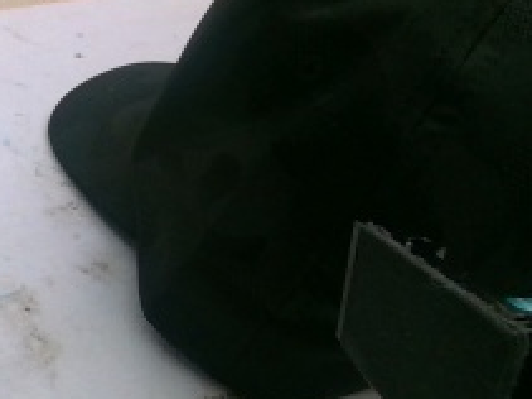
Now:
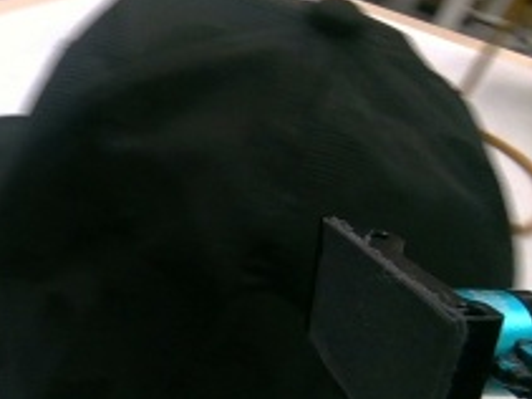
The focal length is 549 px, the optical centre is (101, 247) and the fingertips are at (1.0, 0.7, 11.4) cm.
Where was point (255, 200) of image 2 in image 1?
[450, 51]
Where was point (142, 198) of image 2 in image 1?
[325, 59]
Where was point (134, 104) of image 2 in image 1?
out of view
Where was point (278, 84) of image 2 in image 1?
out of view
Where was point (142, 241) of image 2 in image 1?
[320, 100]
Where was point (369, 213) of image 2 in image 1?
out of view
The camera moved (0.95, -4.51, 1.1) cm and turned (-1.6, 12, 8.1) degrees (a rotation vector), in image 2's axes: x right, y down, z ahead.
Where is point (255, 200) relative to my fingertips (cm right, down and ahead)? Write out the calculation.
Match in image 1: (450, 51)
Lens distortion: small
Corrected for the turn = (450, 51) rotated by (1.6, -12, -8.1) degrees = (281, 17)
Shift in y = 17 - 200 = -183 px
Pixels from centre = 17 - 247 = -230 px
Depth = (focal length × move down - pixels from centre × move ahead) / shift = (549 × (-4.51) - (-230) × 1.1) / (-183) = (-2475.99 - (-253)) / (-183) = -2222.99 / (-183) = 12.1 cm
Right of the camera = (x - centre x) × depth / focal length = (255 - 101) × 12.1 / 549 = 3.4 cm
Down from the camera = (y - centre y) × depth / focal length = (200 - 247) × 12.1 / 549 = -1.0 cm
From the fingertips = (right, down, depth) - fingertips = (3.4, -1.0, 12.1) - (1.0, 0.7, 11.4) = (2.4, -1.7, 0.7) cm
Is that point where the fingertips would close? maybe
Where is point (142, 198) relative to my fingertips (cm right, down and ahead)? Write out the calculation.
Match in image 1: (325, 59)
Lens distortion: small
Corrected for the turn = (325, 59) rotated by (1.6, -12, -8.1) degrees = (174, 32)
Shift in y = 32 - 198 = -166 px
Pixels from centre = 32 - 247 = -215 px
Depth = (focal length × move down - pixels from centre × move ahead) / shift = (549 × (-4.51) - (-215) × 1.1) / (-166) = (-2475.99 - (-236.5)) / (-166) = -2239.49 / (-166) = 13.5 cm
Right of the camera = (x - centre x) × depth / focal length = (142 - 101) × 13.5 / 549 = 1.0 cm
Down from the camera = (y - centre y) × depth / focal length = (198 - 247) × 13.5 / 549 = -1.2 cm
From the fingertips = (right, down, depth) - fingertips = (1.0, -1.2, 13.5) - (1.0, 0.7, 11.4) = (0.0, -1.9, 2.1) cm
Is that point where the fingertips would close? no
